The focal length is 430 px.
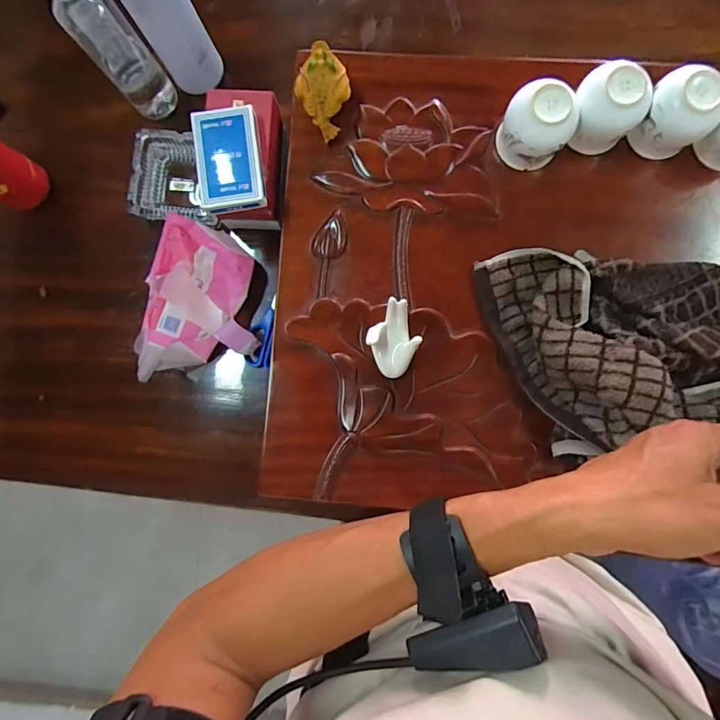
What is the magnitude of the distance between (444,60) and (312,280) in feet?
0.93

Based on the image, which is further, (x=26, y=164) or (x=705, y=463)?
(x=26, y=164)

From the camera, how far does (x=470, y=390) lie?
1.515ft

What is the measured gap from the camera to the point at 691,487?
21.4 cm

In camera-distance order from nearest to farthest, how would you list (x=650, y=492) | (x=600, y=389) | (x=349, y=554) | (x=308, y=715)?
1. (x=650, y=492)
2. (x=349, y=554)
3. (x=308, y=715)
4. (x=600, y=389)

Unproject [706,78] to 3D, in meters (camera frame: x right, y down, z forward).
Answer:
(0.315, -0.256, 0.392)

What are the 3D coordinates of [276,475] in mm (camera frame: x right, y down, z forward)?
(-90, 125, 467)

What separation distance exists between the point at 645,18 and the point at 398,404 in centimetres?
56.7

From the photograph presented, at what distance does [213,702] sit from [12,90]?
77.0 centimetres

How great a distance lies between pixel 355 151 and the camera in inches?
19.03

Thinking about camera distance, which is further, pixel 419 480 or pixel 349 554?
pixel 419 480

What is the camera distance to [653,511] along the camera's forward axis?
214mm

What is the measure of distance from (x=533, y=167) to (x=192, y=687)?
52.0 cm

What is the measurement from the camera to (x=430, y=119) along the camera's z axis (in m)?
0.47

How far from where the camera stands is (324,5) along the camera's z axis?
558mm

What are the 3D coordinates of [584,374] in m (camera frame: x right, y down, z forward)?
(0.212, 0.014, 0.407)

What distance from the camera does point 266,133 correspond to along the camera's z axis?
46.1 centimetres

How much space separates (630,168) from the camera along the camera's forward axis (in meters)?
0.47

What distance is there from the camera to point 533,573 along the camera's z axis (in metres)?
0.33

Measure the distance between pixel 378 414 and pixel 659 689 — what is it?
293mm

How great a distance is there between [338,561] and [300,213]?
37.3 cm

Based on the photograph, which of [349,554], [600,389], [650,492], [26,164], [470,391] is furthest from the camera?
[26,164]

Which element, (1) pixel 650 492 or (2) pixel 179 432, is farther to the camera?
(2) pixel 179 432
